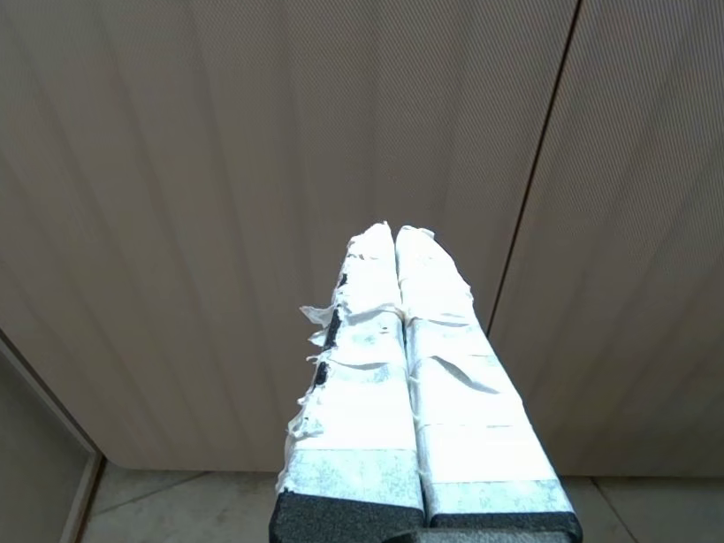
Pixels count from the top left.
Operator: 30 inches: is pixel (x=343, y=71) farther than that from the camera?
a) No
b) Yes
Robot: a) No
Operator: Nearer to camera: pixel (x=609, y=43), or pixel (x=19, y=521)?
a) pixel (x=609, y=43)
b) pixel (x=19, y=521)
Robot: a) pixel (x=609, y=43)
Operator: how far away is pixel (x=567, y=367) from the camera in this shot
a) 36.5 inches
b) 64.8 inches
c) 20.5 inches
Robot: c) 20.5 inches
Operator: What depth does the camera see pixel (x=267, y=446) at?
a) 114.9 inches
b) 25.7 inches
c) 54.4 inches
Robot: b) 25.7 inches
